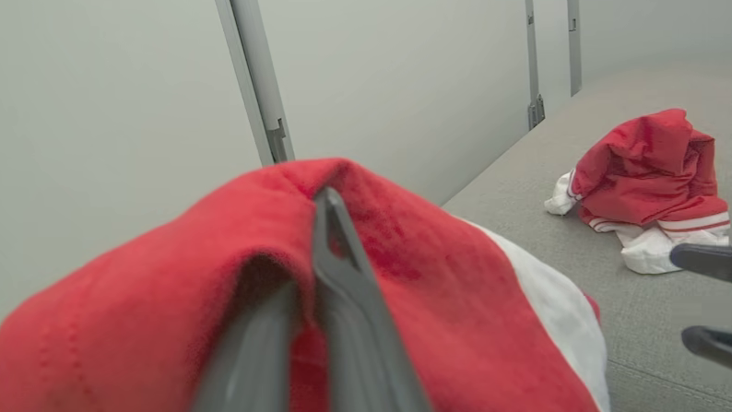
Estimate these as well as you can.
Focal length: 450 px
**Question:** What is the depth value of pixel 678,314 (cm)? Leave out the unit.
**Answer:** 41.5

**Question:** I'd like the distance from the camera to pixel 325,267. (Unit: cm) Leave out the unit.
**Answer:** 7.6

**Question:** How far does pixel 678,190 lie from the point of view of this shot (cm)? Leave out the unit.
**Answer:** 47.0

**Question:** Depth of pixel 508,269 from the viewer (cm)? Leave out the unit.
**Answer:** 13.2

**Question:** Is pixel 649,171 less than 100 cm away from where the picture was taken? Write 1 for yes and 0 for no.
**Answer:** 1

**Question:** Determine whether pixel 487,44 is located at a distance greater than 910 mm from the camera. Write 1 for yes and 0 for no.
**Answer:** 1

